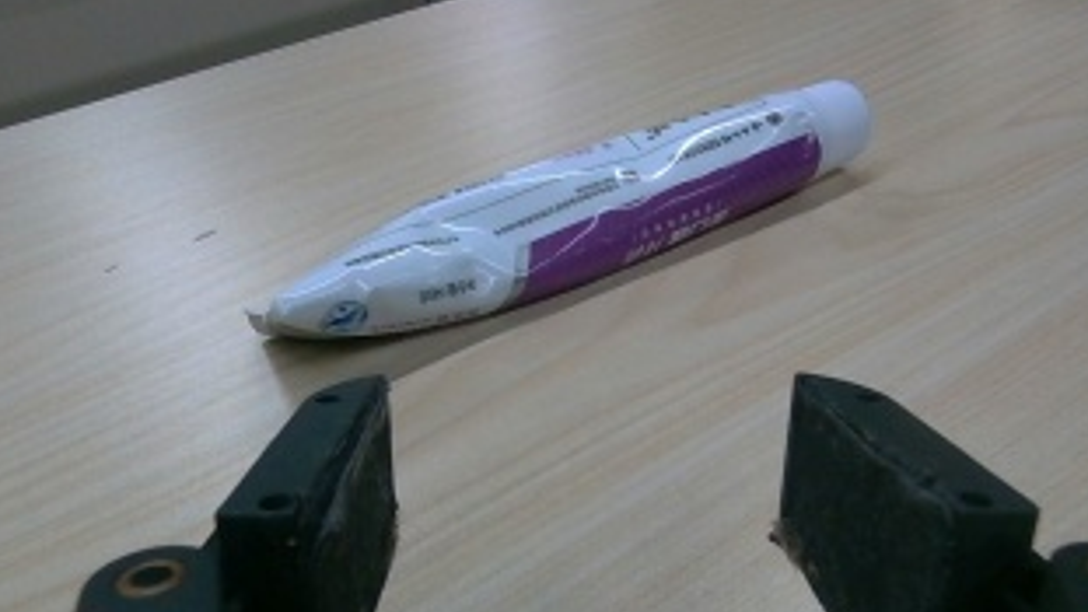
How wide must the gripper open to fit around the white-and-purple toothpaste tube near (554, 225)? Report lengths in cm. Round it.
A gripper closing on the white-and-purple toothpaste tube near (554, 225) needs an opening of about 3 centimeters.
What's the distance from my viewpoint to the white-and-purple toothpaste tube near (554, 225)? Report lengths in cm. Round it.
The picture puts the white-and-purple toothpaste tube near (554, 225) at a depth of 21 centimeters.
